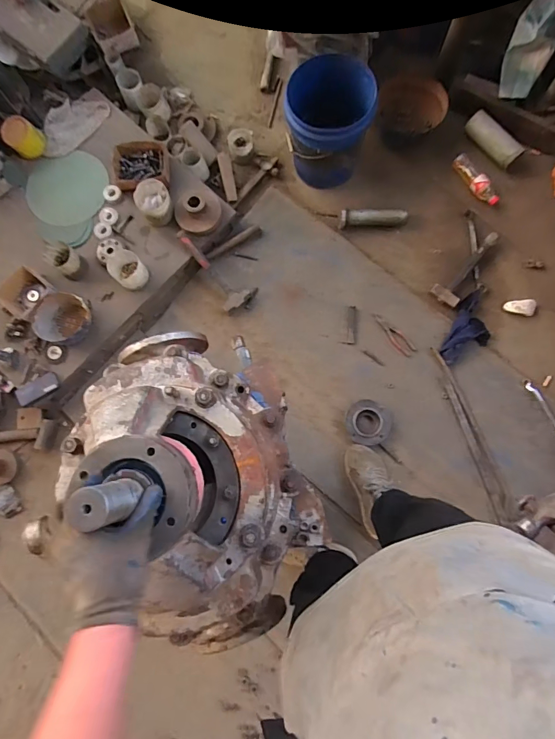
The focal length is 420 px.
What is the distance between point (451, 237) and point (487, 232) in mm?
122

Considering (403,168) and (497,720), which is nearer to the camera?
(497,720)

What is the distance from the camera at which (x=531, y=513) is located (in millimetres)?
681

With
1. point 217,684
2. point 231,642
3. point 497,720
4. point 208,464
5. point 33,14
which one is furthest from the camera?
point 33,14

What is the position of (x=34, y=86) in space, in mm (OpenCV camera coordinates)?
(-1013, -1179, 1733)

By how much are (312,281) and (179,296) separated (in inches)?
19.11

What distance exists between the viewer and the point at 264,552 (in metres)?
0.714

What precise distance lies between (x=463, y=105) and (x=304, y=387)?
1184 millimetres

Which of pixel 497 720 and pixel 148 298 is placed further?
pixel 148 298

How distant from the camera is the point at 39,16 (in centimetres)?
149.9

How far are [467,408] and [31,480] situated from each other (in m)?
1.507

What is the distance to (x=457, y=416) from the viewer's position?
1.386 metres

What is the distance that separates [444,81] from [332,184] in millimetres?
525

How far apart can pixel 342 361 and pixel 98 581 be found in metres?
1.107

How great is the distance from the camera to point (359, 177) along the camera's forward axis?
1.560 meters

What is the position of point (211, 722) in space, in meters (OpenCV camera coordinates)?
(-0.204, 1.091, 1.284)

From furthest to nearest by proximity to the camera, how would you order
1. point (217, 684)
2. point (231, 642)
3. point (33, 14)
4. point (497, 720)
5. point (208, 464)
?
point (33, 14)
point (217, 684)
point (231, 642)
point (208, 464)
point (497, 720)

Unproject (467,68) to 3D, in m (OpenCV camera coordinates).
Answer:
(0.725, -1.149, 1.583)

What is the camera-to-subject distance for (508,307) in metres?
1.452

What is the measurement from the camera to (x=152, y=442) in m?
0.548

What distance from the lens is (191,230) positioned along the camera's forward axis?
1.461 metres

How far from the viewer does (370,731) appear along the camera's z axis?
11.35 inches

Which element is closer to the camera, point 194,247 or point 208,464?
point 208,464
